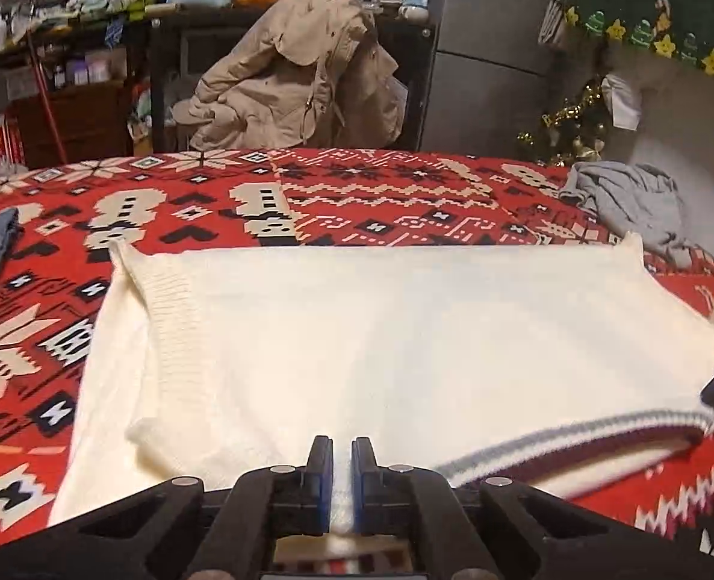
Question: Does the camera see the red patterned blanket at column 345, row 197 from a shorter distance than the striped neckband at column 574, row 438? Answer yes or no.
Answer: no

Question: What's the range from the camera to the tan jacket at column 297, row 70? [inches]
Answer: 37.6

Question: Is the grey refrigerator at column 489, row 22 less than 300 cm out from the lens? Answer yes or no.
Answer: yes

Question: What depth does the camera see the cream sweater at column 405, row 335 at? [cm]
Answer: 22.7

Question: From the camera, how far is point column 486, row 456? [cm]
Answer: 16.8

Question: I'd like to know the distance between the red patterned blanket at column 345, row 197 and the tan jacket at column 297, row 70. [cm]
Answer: 69.4

